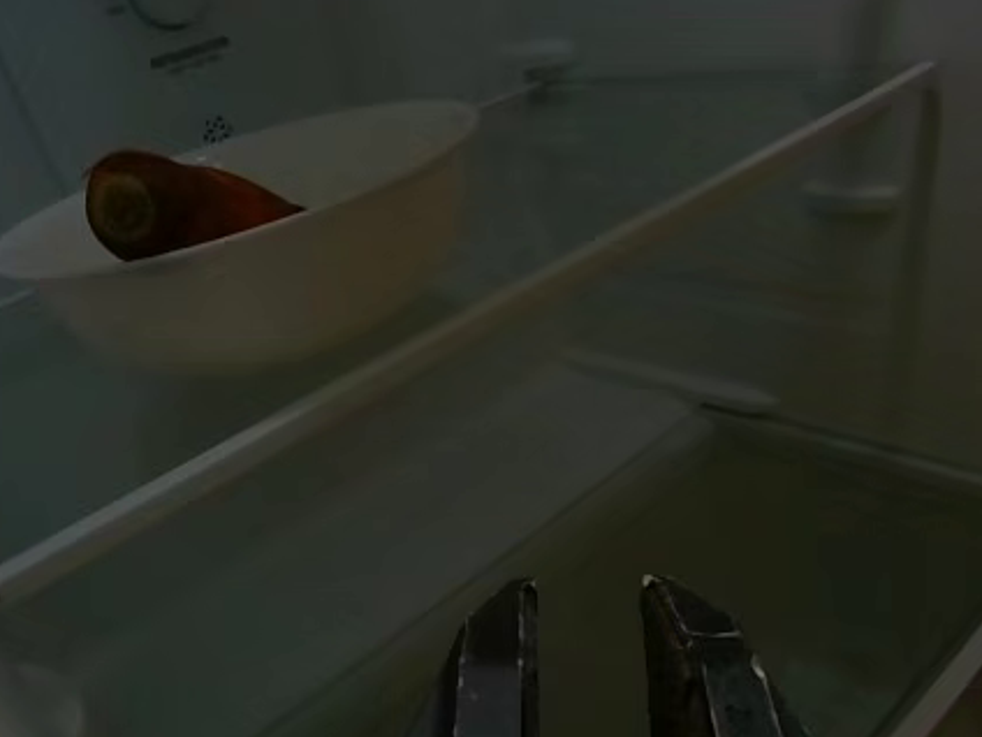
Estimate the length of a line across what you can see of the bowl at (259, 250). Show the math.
Actual size ≈ 12.6 cm
Edge pixels: (60, 317), (462, 183)
Size in the image = √((462 − 60)² + (317 − 183)²) = 424 px
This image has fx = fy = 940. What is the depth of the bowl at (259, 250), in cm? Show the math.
Depth = focal length × actual size / size in the image = 940 × 12.6 / 424 = 27.9 cm
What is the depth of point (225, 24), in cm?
50.0
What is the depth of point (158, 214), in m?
0.251
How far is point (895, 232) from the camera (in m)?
0.510
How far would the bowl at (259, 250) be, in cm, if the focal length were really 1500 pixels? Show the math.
Depth = focal length × actual size / size in the image = 1500 × 12.6 / 424 = 44.6 cm
